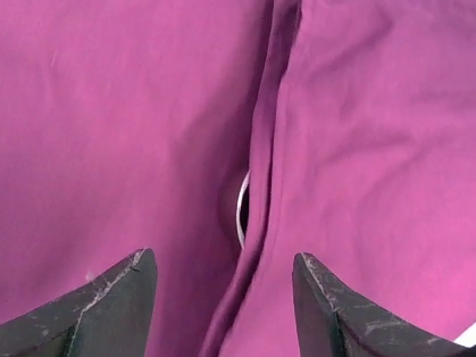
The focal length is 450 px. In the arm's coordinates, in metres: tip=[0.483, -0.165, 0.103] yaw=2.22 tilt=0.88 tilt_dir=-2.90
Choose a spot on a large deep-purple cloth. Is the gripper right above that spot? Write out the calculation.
Large deep-purple cloth: pixel (73, 80)
Where the gripper would land: (156, 230)
Error right in the image ≈ -0.038 m
Error up in the image ≈ 0.071 m
Image right, in the arm's axes = (cos(yaw), sin(yaw)) = (cos(2.22), sin(2.22)) = (-0.605, 0.797)
Image up, in the arm's axes = (-sin(yaw), cos(yaw)) = (-0.797, -0.605)
Move = error right × image right + error up × image up = -0.038 × (-0.605, 0.797) + 0.071 × (-0.797, -0.605) = (-0.034, -0.073) m
Goal = tip + move = (0.483, -0.165) + (-0.034, -0.073) = (0.449, -0.238) m
Length of the move = √((-0.034)² + (-0.073)²) = 0.081 m
Lined up (within 0.02 m)? 0.081 ≥ 0.02, so no
